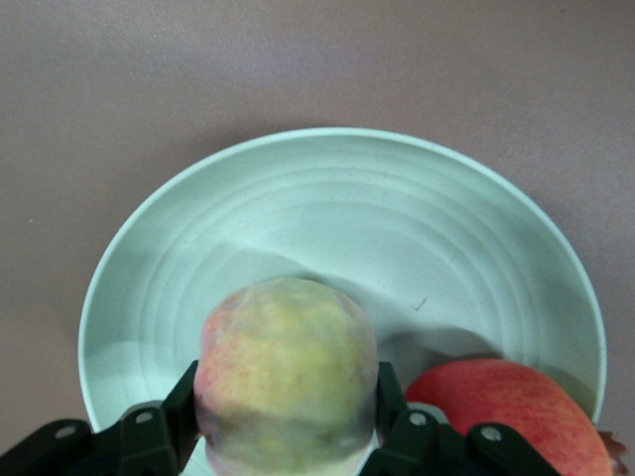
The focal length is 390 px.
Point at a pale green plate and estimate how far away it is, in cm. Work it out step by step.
Location: (327, 208)
Endpoints: (91, 280), (585, 273)
Apparent span = sqrt((585 - 91)^2 + (280 - 273)^2) = 494 px
Real span: about 19.7 cm
Depth = focal length * real span / apparent span = 390 * 19.7 / 494 = 15.6 cm
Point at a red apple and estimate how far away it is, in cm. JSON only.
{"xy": [506, 411], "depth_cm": 13.5}
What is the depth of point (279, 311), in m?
0.12
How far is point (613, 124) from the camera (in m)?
0.16
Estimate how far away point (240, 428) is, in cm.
11.2
